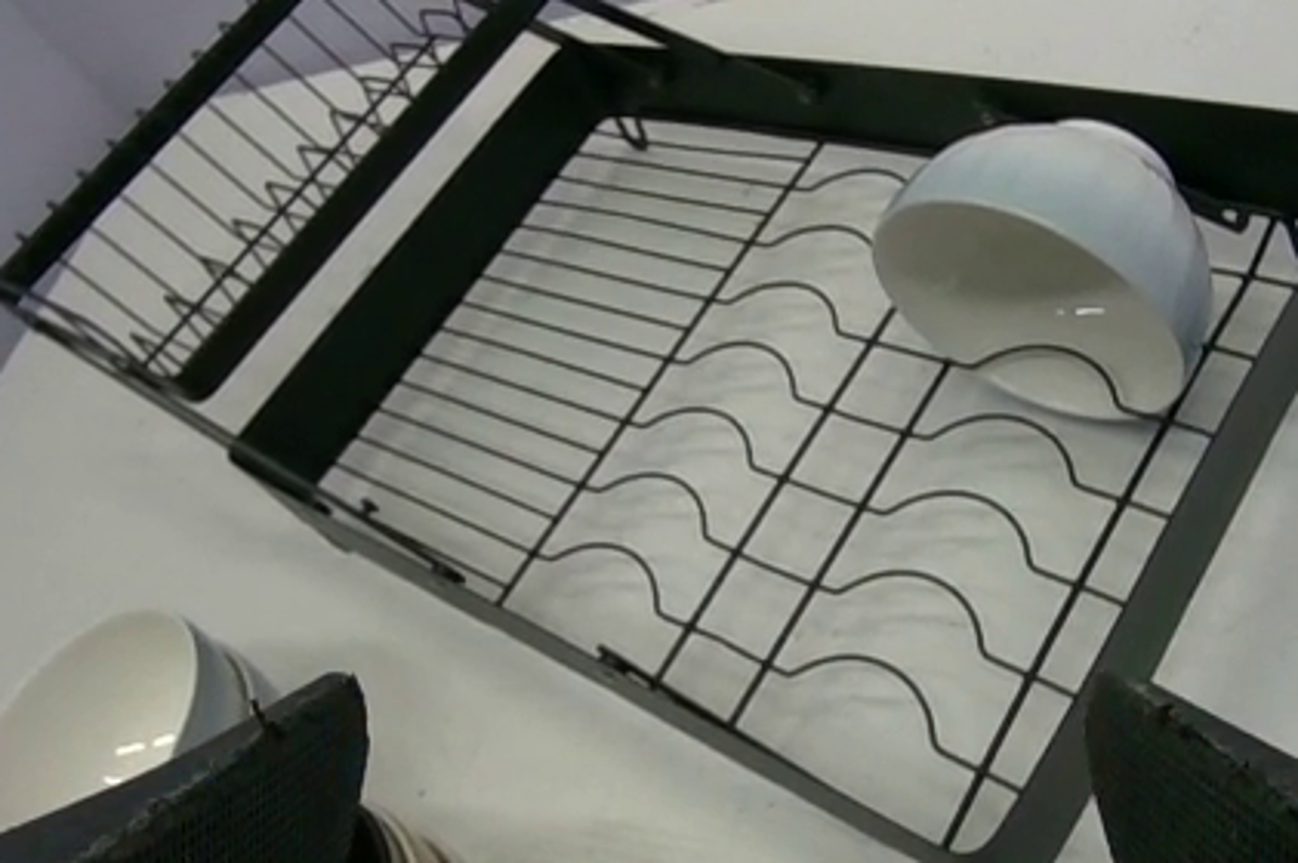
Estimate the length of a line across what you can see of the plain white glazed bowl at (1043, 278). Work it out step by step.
Actual size ≈ 10.5 cm
Edges: (916, 176), (1203, 338)
Size in the image = √((1203 − 916)² + (338 − 176)²) = 330 px
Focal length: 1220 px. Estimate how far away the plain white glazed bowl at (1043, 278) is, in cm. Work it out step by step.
Depth = focal length × actual size ÷ size in the image = 1220 × 10.5 ÷ 330 = 38.8 cm
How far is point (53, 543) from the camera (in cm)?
69.0
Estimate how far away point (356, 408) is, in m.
0.588
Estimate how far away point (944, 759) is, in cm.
39.8
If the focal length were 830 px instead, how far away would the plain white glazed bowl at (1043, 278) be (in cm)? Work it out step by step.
Depth = focal length × actual size ÷ size in the image = 830 × 10.5 ÷ 330 = 26.4 cm
